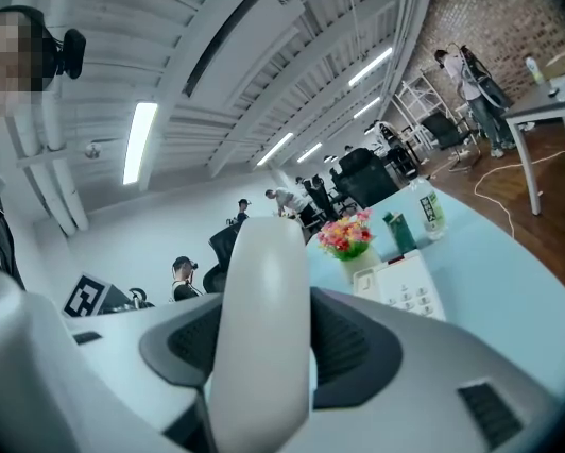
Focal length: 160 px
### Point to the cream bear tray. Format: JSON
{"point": null}

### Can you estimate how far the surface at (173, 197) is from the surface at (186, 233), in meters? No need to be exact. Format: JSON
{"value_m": 0.8}

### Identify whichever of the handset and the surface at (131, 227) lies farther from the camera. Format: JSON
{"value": "surface at (131, 227)"}

